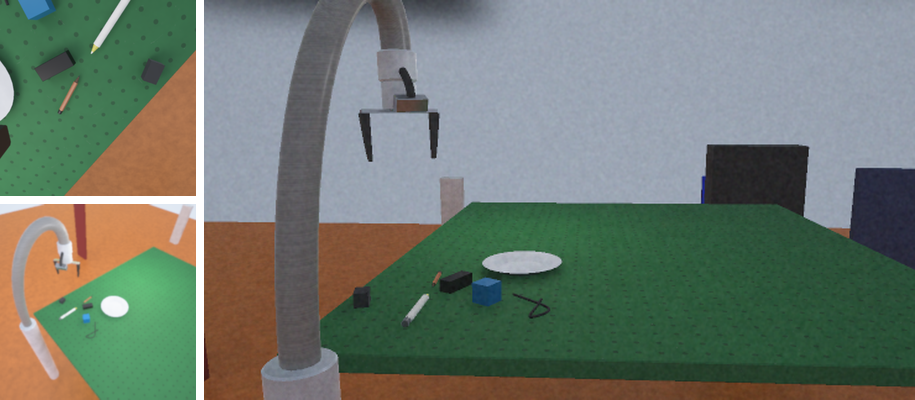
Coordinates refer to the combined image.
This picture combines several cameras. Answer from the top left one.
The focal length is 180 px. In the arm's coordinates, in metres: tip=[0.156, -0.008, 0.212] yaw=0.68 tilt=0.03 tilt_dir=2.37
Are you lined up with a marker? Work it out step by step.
Marker: pixel (110, 24)
Going straight down, the gripper lands at: (108, 57)
Gap right in the picture ≈ 0.002 m
Gap up in the picture ≈ 0.056 m
Picture right, in the arm's axes = (cos(yaw), sin(yaw)) = (cos(0.68), sin(0.68)) = (0.778, 0.629)
Picture up, in the arm's axes = (-sin(yaw), cos(yaw)) = (-0.629, 0.778)
Move = gap right × picture right + gap up × picture up = 0.002 × (0.778, 0.629) + 0.056 × (-0.629, 0.778) = (-0.034, 0.045) m
Goal = tip + move = (0.156, -0.008) + (-0.034, 0.045) = (0.122, 0.037) m
Distance to move = √((-0.034)² + 0.045²) = 0.056 m
Lined up (within 0.02 m)? 0.056 ≥ 0.02, so no
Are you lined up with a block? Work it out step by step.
Block: pixel (152, 71)
Going straight down, the gripper lands at: (108, 57)
Gap right in the picture ≈ 0.077 m
Gap up in the picture ≈ -0.020 m
Picture right, in the arm's axes = (cos(yaw), sin(yaw)) = (cos(0.68), sin(0.68)) = (0.778, 0.629)
Picture up, in the arm's axes = (-sin(yaw), cos(yaw)) = (-0.629, 0.778)
Move = gap right × picture right + gap up × picture up = 0.077 × (0.778, 0.629) + (-0.020) × (-0.629, 0.778) = (0.072, 0.033) m
Goal = tip + move = (0.156, -0.008) + (0.072, 0.033) = (0.228, 0.025) m
Distance to move = √(0.072² + 0.033²) = 0.079 m
Lined up (within 0.02 m)? 0.079 ≥ 0.02, so no
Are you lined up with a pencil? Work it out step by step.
Pencil: pixel (68, 96)
Going straight down, the gripper lands at: (108, 57)
Gap right in the picture ≈ -0.078 m
Gap up in the picture ≈ -0.076 m
Picture right, in the arm's axes = (cos(yaw), sin(yaw)) = (cos(0.68), sin(0.68)) = (0.778, 0.629)
Picture up, in the arm's axes = (-sin(yaw), cos(yaw)) = (-0.629, 0.778)
Move = gap right × picture right + gap up × picture up = -0.078 × (0.778, 0.629) + (-0.076) × (-0.629, 0.778) = (-0.013, -0.108) m
Goal = tip + move = (0.156, -0.008) + (-0.013, -0.108) = (0.143, -0.116) m
Distance to move = √((-0.013)² + (-0.108)²) = 0.109 m
Lined up (within 0.02 m)? 0.109 ≥ 0.02, so no
